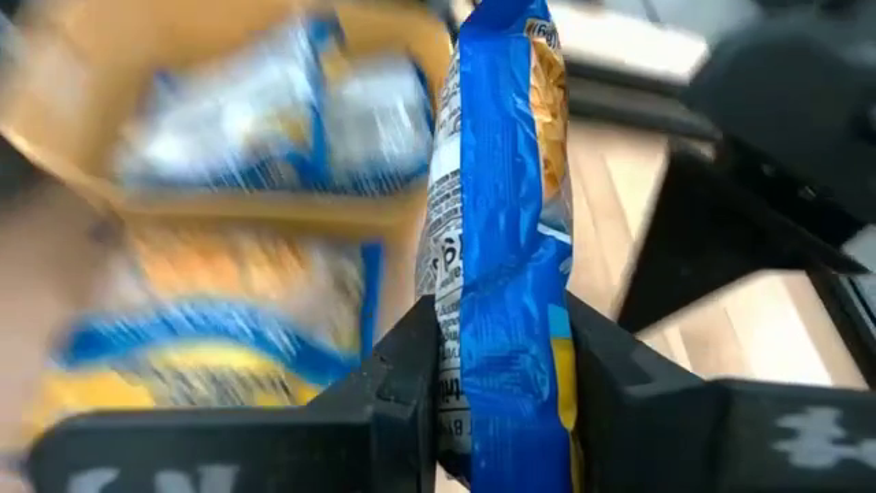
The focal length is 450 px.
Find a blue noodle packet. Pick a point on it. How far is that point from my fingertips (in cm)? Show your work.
Where the fingertips would meet: at (479, 323), depth ≈ 10.9 cm
Blue noodle packet: at (500, 204), depth ≈ 8.7 cm
Forward = object depth - fingertip depth = 8.7 - 10.9 = -2.2 cm
Right of the fingertips ≈ 0.2 cm
Down from the fingertips ≈ -2.7 cm
Total distance = √(forward² + right² + down²) = √((-2.2)² + 0.2² + (-2.7)²) = 3.5 cm
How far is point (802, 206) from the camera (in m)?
0.117
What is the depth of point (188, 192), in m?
0.205
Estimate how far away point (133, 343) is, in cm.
18.3
